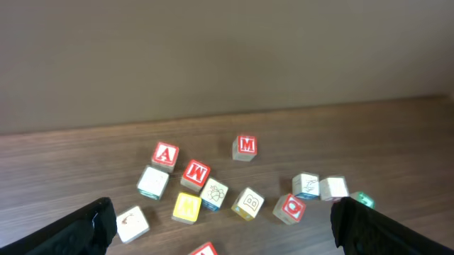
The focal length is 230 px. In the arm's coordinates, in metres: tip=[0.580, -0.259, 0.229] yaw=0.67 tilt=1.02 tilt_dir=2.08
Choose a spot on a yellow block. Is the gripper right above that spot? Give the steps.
Yellow block: pixel (188, 204)
Where the gripper would land: (179, 247)
Error right in the picture ≈ 0.003 m
Error up in the picture ≈ 0.047 m
Picture right, in the arm's axes = (cos(yaw), sin(yaw)) = (cos(0.67), sin(0.67)) = (0.784, 0.621)
Picture up, in the arm's axes = (-sin(yaw), cos(yaw)) = (-0.621, 0.784)
Move = error right · picture right + error up · picture up = 0.003 · (0.784, 0.621) + 0.047 · (-0.621, 0.784) = (-0.027, 0.039) m
Goal = tip + move = (0.580, -0.259) + (-0.027, 0.039) = (0.553, -0.220) m
Distance to move = √((-0.027)² + 0.039²) = 0.047 m
Lined up (within 0.02 m)? 0.047 ≥ 0.02, so no
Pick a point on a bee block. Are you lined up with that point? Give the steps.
Bee block: pixel (213, 193)
Where the gripper would land: (179, 247)
Error right in the picture ≈ 0.035 m
Error up in the picture ≈ 0.064 m
Picture right, in the arm's axes = (cos(yaw), sin(yaw)) = (cos(0.67), sin(0.67)) = (0.784, 0.621)
Picture up, in the arm's axes = (-sin(yaw), cos(yaw)) = (-0.621, 0.784)
Move = error right · picture right + error up · picture up = 0.035 · (0.784, 0.621) + 0.064 · (-0.621, 0.784) = (-0.012, 0.072) m
Goal = tip + move = (0.580, -0.259) + (-0.012, 0.072) = (0.568, -0.187) m
Distance to move = √((-0.012)² + 0.072²) = 0.073 m
Lined up (within 0.02 m)? 0.073 ≥ 0.02, so no
